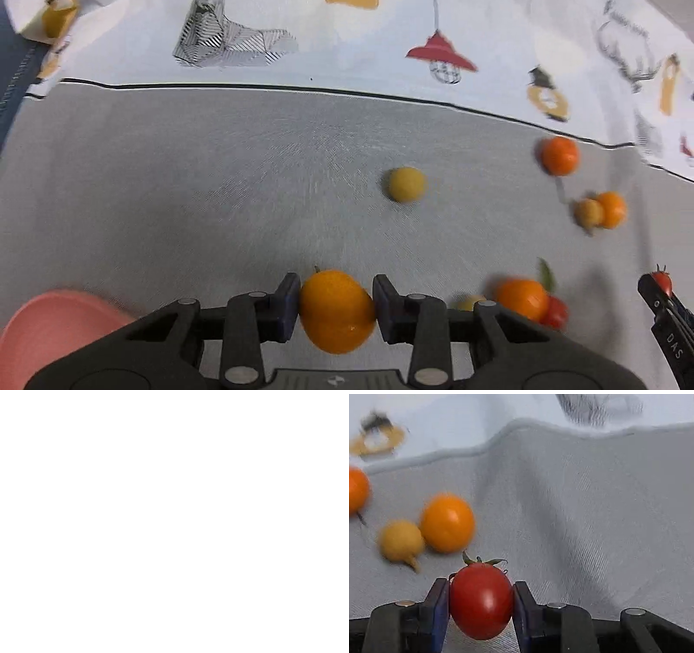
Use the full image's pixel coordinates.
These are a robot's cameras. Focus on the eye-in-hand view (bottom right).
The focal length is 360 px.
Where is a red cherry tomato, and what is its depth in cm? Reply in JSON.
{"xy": [482, 608], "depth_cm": 12.5}
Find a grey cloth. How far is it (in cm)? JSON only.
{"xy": [533, 481], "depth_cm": 27.6}
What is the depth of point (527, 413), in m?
0.353
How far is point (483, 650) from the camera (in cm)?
18.6
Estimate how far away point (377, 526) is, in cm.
25.9
